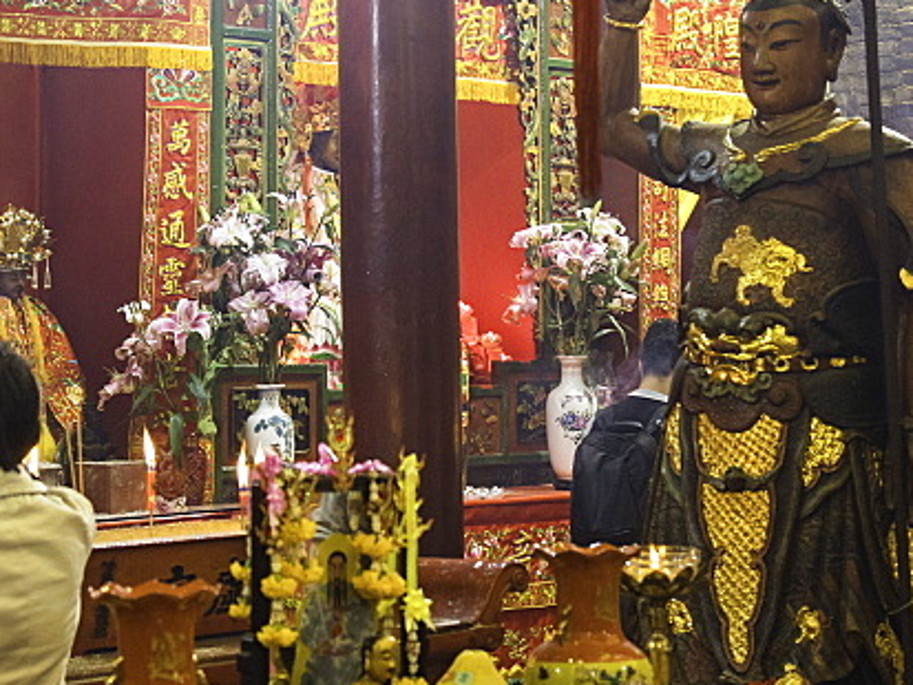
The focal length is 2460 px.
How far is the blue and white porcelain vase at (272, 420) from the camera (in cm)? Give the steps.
Edges: (260, 384), (260, 465)
Actual size ≈ 19.9 cm
Size in pixels = 465 - 384 = 81 px
Depth = focal length · actual size / size in pixels = 2460 · 19.9 / 81 = 604.4 cm
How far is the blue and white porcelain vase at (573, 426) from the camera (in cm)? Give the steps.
Edges: (585, 357), (554, 477)
Actual size ≈ 37.8 cm
Size in pixels = √((585 - 554)² + (477 - 357)²) = 124 px
Depth = focal length · actual size / size in pixels = 2460 · 37.8 / 124 = 749.9 cm
